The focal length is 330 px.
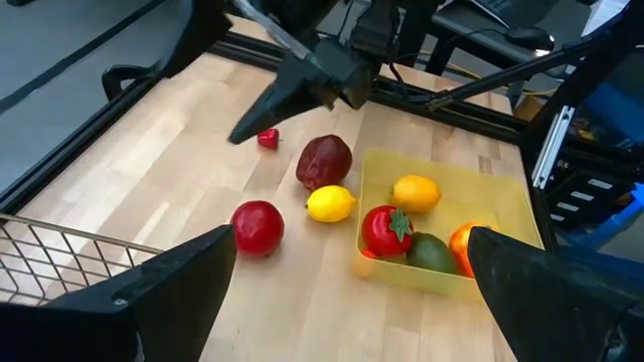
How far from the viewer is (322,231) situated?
0.464 m

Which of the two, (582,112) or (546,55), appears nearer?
(546,55)

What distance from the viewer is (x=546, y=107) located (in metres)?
0.620

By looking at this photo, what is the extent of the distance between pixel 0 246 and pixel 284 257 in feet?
1.088

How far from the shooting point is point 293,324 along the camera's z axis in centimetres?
38.0

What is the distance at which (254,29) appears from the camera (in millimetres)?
756

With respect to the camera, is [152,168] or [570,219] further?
[570,219]

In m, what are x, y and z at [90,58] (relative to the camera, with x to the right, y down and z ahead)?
(-1.352, -0.723, 1.853)

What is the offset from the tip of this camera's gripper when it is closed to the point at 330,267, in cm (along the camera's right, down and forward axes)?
(-0.3, 9.2, 32.2)

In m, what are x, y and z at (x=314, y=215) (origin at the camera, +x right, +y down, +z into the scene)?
(-0.015, 0.043, 0.452)

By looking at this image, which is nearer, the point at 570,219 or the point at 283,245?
the point at 283,245

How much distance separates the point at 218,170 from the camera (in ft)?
1.643

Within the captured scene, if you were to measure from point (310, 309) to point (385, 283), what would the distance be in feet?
0.350

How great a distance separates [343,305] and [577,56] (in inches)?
21.93

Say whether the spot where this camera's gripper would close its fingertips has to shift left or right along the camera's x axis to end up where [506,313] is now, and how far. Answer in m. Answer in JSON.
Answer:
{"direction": "right", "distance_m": 0.040}

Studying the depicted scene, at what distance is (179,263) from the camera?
74 mm

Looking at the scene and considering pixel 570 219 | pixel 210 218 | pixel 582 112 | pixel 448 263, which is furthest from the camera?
pixel 582 112

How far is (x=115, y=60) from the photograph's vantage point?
1.878 meters

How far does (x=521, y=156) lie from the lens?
0.659 m

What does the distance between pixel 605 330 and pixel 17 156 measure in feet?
6.325

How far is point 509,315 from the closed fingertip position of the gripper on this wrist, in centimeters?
4.8

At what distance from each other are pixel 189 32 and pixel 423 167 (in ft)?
1.231

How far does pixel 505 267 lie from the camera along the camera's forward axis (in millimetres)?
89

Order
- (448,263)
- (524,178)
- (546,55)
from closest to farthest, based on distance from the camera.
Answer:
(448,263), (546,55), (524,178)

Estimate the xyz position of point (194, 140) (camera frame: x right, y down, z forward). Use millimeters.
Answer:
(-213, -72, 530)

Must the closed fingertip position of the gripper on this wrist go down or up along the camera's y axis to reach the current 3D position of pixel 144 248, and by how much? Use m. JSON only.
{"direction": "down", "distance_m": 0.037}

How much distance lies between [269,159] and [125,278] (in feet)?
1.550
